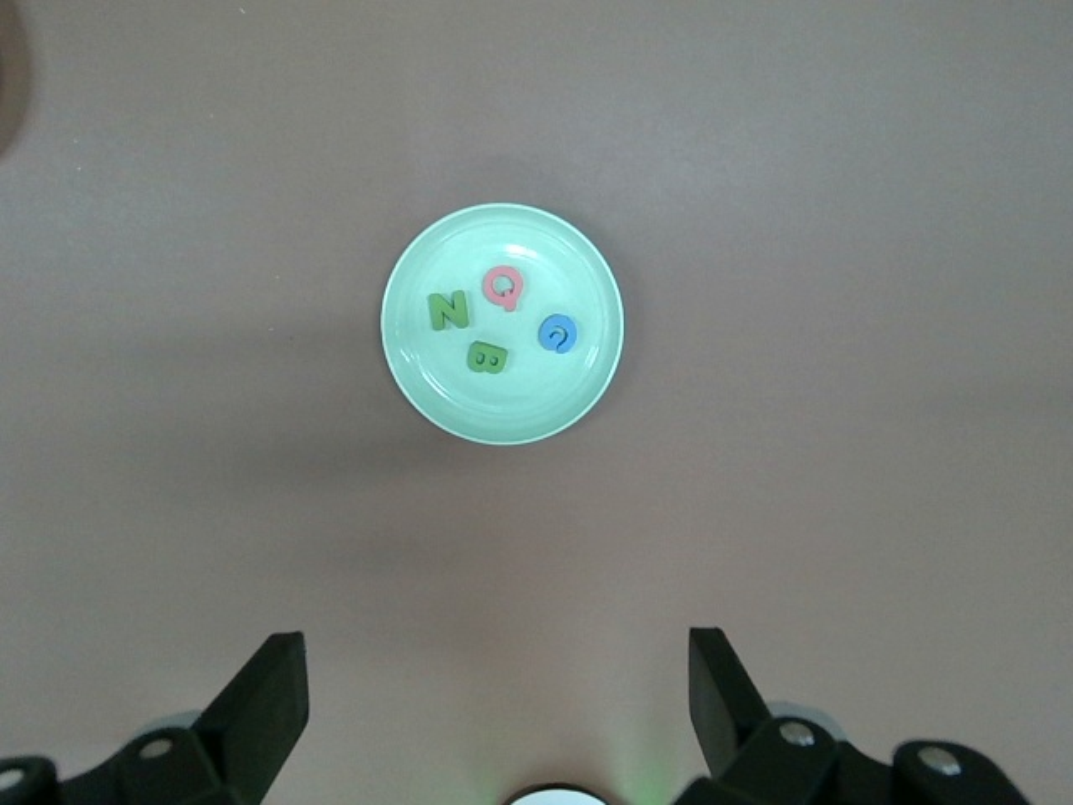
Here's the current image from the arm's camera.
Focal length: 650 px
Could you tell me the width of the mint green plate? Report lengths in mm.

198

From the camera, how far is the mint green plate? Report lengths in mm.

562

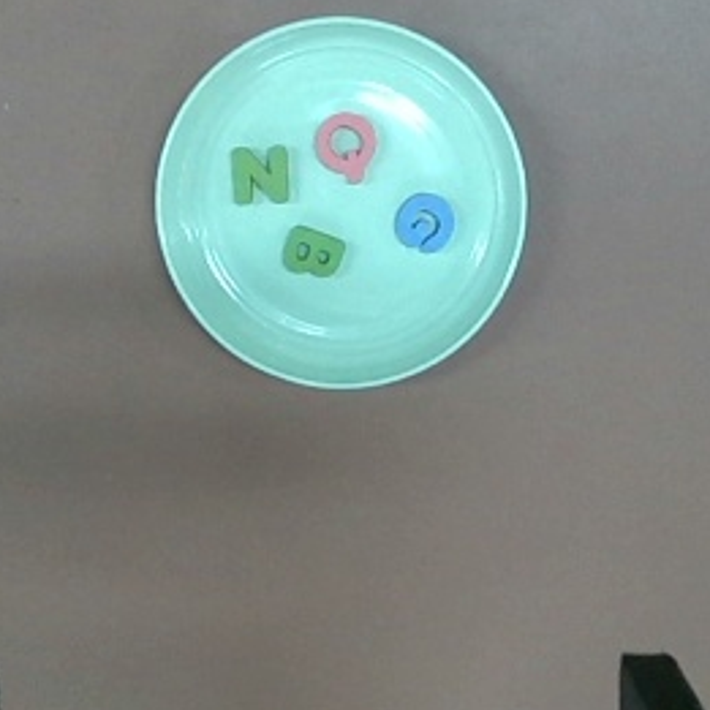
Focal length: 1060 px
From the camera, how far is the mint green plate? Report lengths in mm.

585

